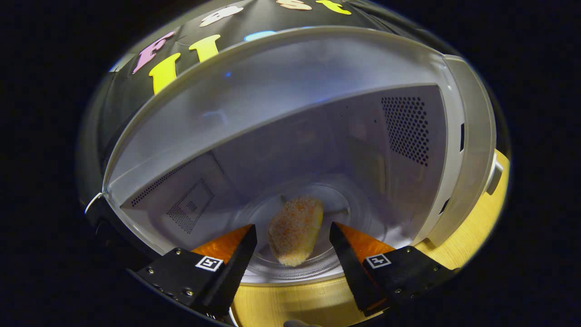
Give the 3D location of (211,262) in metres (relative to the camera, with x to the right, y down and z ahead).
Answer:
(-0.049, 0.067, 0.061)

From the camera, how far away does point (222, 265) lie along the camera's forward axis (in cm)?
6.3

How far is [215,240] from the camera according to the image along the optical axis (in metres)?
0.10

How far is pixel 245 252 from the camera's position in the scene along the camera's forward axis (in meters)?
0.10

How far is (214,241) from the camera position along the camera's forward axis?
3.75 inches

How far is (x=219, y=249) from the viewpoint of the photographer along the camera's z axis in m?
0.09

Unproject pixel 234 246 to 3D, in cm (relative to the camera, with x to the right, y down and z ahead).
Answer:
(-4.5, 7.2, 9.4)

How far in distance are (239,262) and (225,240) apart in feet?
0.09

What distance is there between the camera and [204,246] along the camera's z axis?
0.276ft

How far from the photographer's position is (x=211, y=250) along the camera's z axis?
81mm

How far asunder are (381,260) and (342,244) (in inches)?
1.89

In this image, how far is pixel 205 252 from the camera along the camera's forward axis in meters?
0.08
